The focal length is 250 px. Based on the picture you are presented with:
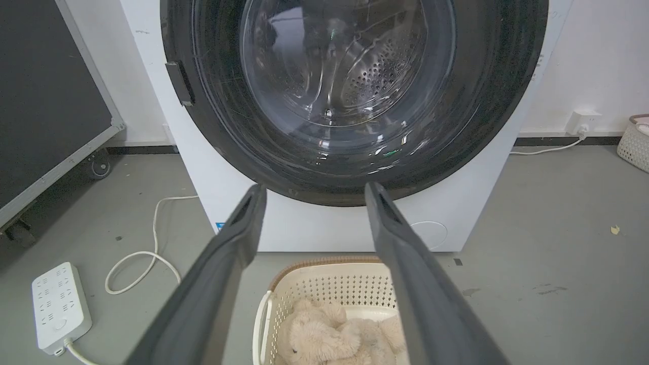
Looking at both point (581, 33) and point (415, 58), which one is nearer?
point (415, 58)

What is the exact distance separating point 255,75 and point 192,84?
9.5cm

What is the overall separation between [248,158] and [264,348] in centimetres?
30.3

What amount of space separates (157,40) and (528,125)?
124.0cm

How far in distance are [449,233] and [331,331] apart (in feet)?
1.167

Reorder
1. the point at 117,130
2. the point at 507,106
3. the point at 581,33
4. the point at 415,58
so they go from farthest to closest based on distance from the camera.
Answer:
1. the point at 117,130
2. the point at 581,33
3. the point at 415,58
4. the point at 507,106

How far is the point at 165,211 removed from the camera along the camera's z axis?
0.837 m

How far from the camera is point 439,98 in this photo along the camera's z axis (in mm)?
377

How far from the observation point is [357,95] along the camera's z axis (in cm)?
42.6

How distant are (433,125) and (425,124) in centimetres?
1.4

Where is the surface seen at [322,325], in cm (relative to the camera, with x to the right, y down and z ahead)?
(0.2, 24.4, 40.2)

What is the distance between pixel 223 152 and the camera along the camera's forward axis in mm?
422

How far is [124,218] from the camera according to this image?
82.5 cm

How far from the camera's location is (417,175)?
1.358 feet

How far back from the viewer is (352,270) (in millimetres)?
485

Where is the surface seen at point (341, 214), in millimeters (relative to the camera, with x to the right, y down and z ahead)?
(46, 84, 546)

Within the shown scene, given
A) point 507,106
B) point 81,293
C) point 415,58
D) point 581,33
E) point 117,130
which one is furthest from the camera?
point 117,130

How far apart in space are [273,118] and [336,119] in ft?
0.373

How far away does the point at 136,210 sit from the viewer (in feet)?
2.800

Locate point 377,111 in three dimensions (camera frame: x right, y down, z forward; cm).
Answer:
(10.0, -11.5, 43.4)

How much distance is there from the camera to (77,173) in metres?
1.039

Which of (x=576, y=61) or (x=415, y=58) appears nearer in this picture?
(x=415, y=58)

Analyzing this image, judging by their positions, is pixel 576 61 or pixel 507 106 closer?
pixel 507 106
